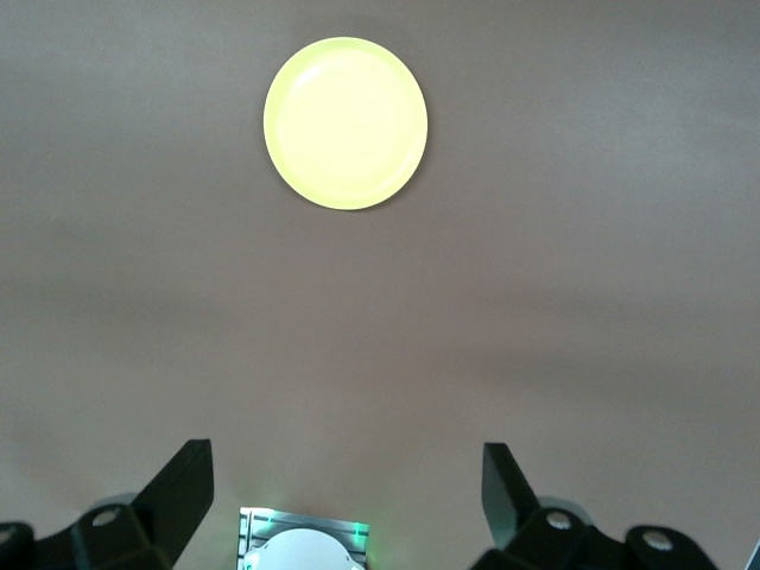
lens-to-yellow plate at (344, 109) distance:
0.525 metres.
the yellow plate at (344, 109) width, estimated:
0.185 metres.
